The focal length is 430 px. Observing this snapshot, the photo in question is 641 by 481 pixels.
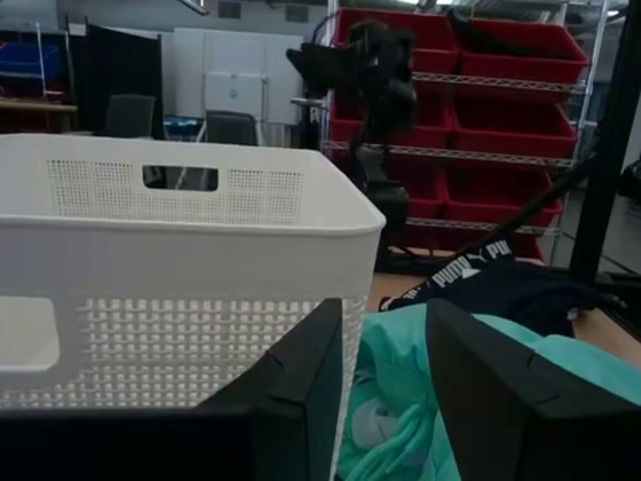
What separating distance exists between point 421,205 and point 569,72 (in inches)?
34.54

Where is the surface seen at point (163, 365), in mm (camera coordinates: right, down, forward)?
(-56, 45, 158)

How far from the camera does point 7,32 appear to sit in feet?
13.128

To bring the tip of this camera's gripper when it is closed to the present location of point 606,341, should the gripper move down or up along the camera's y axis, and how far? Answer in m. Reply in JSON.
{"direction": "down", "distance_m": 0.113}

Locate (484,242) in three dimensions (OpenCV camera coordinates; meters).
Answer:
(0.282, 0.004, 0.727)

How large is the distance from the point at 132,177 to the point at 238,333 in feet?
1.230

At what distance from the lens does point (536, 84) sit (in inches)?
74.11

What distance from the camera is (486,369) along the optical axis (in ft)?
0.229

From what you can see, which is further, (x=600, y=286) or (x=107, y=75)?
(x=107, y=75)

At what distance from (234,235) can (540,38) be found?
2258 mm

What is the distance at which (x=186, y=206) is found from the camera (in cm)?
47.9

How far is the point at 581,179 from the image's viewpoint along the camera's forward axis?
0.719m

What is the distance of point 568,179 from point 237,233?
742 mm

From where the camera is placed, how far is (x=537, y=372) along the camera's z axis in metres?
0.066

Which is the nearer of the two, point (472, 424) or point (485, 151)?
point (472, 424)

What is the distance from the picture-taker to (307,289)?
150 millimetres

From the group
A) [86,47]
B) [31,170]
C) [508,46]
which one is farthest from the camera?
[86,47]

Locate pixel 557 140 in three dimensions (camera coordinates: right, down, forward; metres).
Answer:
(1.051, -0.442, 1.847)

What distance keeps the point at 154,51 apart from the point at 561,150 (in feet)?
10.551

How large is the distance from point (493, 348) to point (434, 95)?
2.061 meters

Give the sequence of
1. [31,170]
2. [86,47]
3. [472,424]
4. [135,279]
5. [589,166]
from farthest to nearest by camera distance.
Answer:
[86,47]
[589,166]
[31,170]
[135,279]
[472,424]

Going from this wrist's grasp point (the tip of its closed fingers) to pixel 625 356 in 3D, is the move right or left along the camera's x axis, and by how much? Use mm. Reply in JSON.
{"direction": "right", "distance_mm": 362}

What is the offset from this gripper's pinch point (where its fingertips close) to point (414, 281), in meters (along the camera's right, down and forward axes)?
(0.146, 0.050, 0.629)

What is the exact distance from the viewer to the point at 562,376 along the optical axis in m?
0.064

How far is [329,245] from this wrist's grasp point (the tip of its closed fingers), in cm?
4.3

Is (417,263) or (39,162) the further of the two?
(417,263)

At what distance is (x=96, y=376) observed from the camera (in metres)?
0.158
